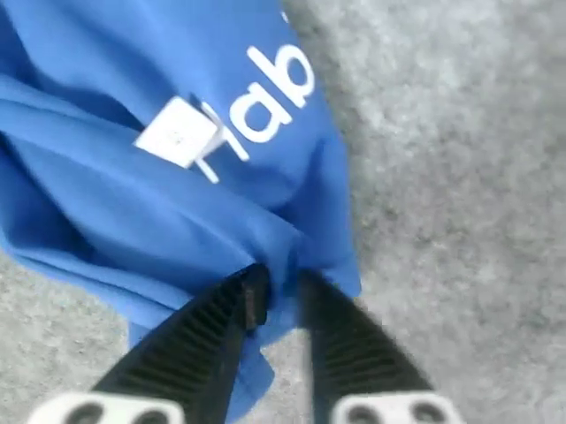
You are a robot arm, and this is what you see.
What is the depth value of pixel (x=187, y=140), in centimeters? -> 12.1 cm.
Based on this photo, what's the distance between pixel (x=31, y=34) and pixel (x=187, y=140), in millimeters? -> 50 mm.
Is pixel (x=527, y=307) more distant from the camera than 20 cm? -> No.
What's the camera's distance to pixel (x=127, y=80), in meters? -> 0.112 m.
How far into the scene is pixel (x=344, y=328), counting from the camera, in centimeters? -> 10.0 cm.
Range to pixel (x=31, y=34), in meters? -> 0.109 m.
